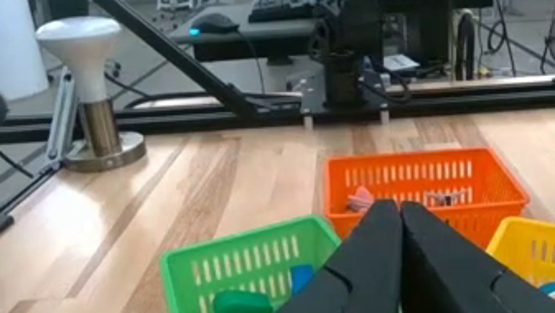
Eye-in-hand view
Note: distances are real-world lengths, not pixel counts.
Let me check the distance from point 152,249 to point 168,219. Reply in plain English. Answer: Approximately 2.1 inches.
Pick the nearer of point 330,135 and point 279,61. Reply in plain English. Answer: Point 330,135 is nearer the lens.
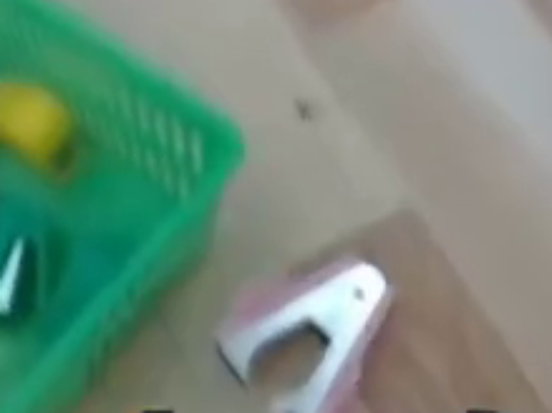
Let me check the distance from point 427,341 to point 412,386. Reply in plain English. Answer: Approximately 0.6 inches.
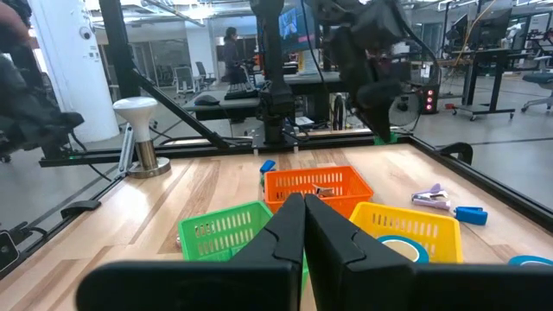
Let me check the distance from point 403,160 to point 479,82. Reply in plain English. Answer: Approximately 189.9 inches.
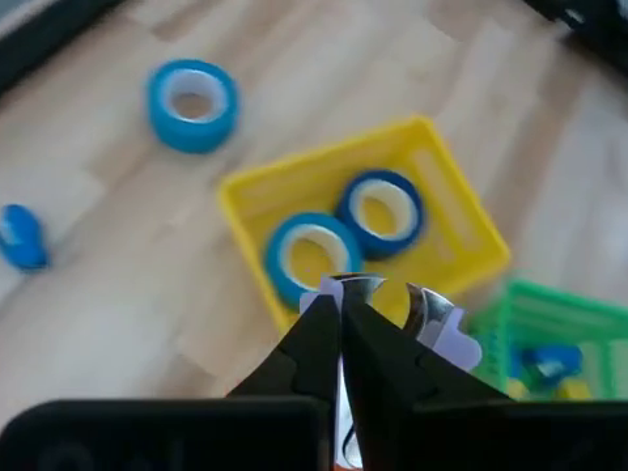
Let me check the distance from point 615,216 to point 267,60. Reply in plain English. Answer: Approximately 13.0 inches.
